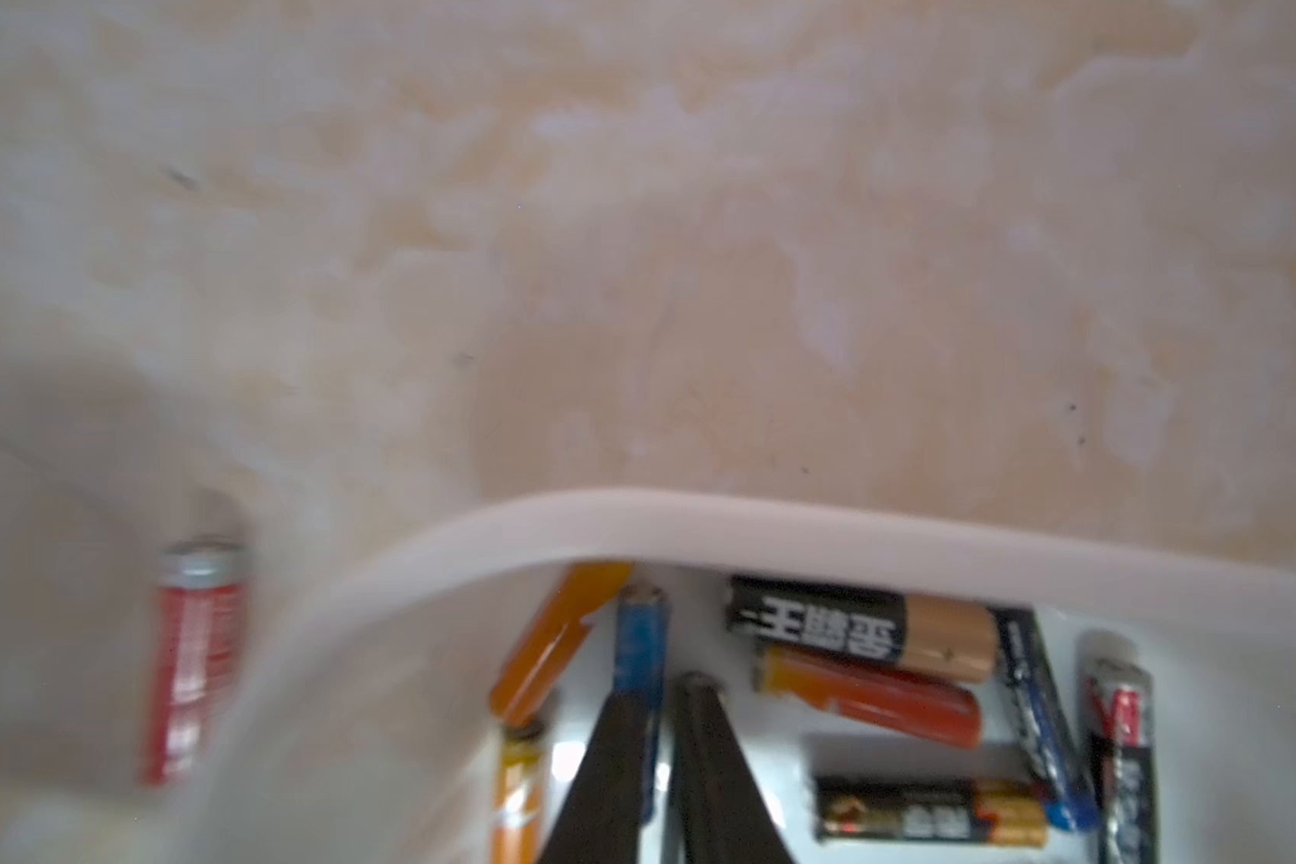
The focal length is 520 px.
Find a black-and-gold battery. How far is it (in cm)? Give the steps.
Position in the image: (992, 812)
Opposite edges: (816, 806), (1045, 814)
Apparent span = √((1045 − 816)² + (814 − 806)²) = 229 px
Actual span ≈ 4.4 cm
Distance = focal length × actual span / apparent span = 520 × 4.4 / 229 = 10.0 cm
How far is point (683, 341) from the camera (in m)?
0.112
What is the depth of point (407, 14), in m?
0.115
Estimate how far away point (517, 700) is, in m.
0.109
